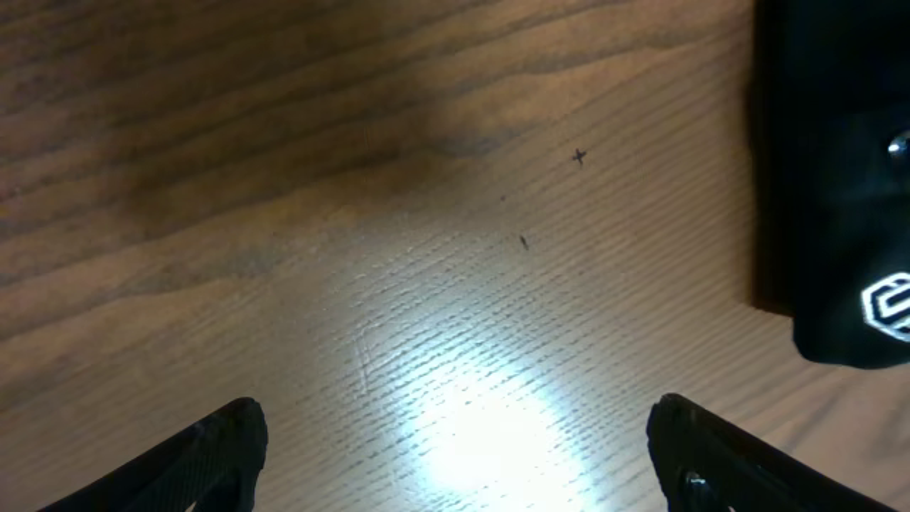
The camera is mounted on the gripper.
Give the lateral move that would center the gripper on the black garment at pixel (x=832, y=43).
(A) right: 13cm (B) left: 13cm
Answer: (A) right: 13cm
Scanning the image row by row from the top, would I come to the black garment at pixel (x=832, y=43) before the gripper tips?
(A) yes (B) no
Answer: (A) yes
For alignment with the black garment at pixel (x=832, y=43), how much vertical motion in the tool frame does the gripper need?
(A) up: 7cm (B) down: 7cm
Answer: (A) up: 7cm
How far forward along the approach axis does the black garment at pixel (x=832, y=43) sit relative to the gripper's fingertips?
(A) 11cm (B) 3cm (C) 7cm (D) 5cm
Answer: (A) 11cm
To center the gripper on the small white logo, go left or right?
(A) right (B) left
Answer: (A) right
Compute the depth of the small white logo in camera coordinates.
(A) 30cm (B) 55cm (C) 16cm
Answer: (C) 16cm
